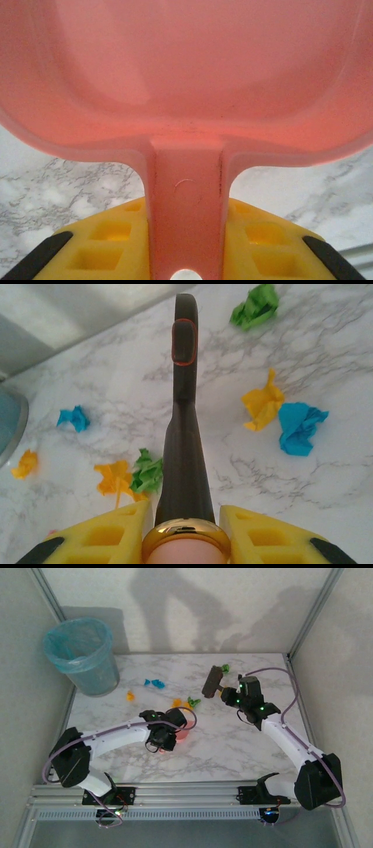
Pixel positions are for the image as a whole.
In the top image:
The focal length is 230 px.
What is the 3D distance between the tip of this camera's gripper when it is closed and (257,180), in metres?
0.087

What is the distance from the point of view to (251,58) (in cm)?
9.6

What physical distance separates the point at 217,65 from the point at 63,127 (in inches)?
2.60

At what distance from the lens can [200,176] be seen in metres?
0.070

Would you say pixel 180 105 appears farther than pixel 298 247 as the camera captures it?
Yes

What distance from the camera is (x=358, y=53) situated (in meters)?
0.092

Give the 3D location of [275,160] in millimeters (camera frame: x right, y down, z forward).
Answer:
(26, 6, 66)

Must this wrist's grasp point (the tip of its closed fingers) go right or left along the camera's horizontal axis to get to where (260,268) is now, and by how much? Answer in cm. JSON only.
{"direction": "right", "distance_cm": 1.7}

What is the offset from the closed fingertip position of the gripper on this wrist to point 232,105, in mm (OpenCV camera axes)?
(20, -45, 6)

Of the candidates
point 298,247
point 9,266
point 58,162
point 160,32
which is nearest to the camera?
point 298,247

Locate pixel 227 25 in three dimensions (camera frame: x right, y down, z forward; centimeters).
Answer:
(1.7, -4.6, 9.3)

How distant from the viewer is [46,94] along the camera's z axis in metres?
0.090

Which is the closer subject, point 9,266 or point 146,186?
point 146,186

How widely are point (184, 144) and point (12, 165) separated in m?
0.161

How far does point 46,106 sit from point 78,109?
1.3 cm

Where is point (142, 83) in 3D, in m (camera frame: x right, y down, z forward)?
(-0.019, -0.024, 0.100)

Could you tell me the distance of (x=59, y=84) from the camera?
0.317ft

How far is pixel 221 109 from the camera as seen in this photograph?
0.334 ft

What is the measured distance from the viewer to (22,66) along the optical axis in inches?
3.34

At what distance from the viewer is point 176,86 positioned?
0.100 m

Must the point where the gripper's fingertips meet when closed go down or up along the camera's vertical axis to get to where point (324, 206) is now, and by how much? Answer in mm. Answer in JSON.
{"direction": "down", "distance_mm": 22}

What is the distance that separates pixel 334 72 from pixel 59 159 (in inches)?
6.87

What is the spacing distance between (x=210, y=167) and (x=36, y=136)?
0.056 m

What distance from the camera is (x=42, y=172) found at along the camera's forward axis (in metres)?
0.167

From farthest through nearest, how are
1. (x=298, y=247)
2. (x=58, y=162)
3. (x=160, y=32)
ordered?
(x=58, y=162) > (x=160, y=32) > (x=298, y=247)

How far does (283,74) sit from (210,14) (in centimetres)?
4.0
